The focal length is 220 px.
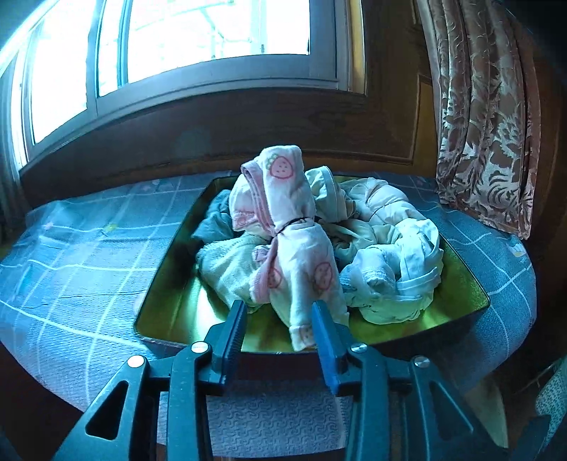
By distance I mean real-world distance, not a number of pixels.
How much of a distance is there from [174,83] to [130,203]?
0.291 metres

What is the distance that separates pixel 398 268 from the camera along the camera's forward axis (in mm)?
147

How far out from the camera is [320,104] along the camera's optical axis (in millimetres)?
348

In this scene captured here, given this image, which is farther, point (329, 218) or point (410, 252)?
point (329, 218)

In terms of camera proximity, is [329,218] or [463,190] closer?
[329,218]

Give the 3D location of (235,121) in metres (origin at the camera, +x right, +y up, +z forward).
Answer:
(-0.089, 0.240, 0.362)

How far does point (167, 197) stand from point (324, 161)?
0.308 m

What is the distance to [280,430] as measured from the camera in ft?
0.334

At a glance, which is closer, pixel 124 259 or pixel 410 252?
pixel 410 252

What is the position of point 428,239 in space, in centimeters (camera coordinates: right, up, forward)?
(12.0, 0.6, 14.9)

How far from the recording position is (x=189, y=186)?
0.359 metres

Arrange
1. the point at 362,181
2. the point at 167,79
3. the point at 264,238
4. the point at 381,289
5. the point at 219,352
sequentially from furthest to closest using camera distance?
the point at 167,79
the point at 362,181
the point at 264,238
the point at 381,289
the point at 219,352

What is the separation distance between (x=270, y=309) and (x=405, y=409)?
137 millimetres

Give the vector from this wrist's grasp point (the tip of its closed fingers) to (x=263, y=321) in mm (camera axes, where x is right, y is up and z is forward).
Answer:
(-14, -25, 37)

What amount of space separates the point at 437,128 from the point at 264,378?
0.521 meters

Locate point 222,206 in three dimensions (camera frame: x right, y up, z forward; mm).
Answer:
(-66, 46, 238)

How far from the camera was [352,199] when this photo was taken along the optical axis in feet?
0.876

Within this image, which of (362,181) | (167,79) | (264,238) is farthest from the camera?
(167,79)

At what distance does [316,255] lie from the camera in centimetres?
13.6

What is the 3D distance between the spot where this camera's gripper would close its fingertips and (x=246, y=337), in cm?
5.0

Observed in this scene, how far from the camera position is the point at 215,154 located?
39.9 cm

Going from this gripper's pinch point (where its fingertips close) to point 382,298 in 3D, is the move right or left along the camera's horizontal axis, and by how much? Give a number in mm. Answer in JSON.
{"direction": "right", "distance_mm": 69}

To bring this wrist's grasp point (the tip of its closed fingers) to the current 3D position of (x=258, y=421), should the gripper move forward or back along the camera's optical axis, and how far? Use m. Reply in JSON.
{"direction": "back", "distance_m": 0.025}

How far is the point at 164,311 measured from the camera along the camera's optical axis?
0.142 m

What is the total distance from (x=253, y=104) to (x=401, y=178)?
0.344 metres

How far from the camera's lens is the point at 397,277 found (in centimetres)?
14.6

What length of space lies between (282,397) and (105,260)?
26.1cm
